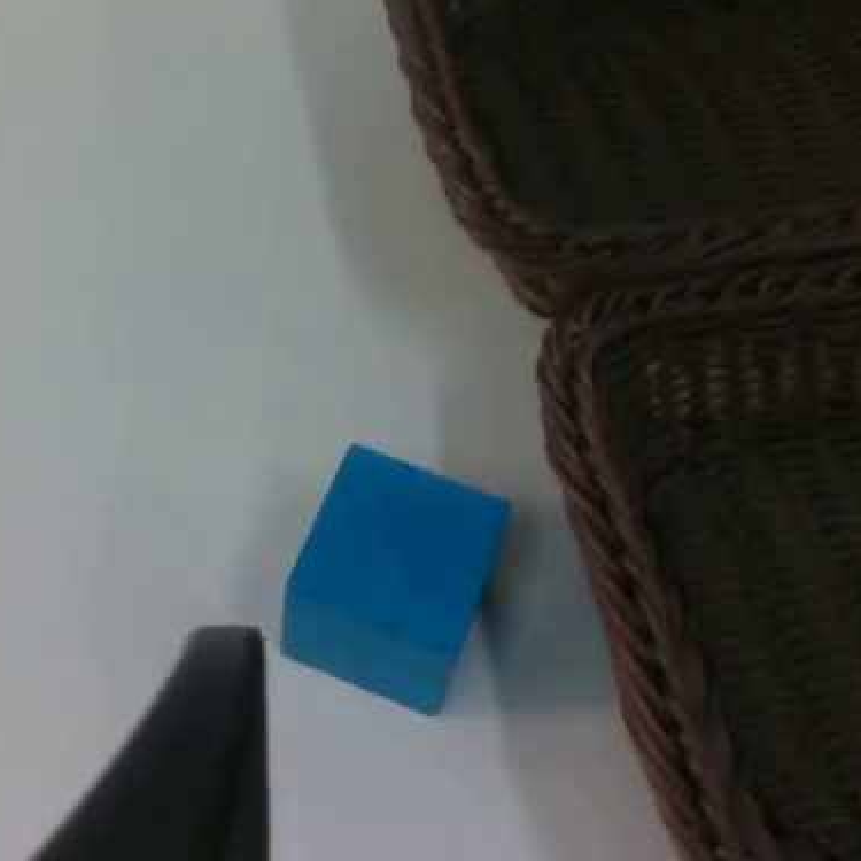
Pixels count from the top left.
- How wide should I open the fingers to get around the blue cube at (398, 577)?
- approx. 5.0 cm
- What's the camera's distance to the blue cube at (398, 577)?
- approx. 37.9 cm
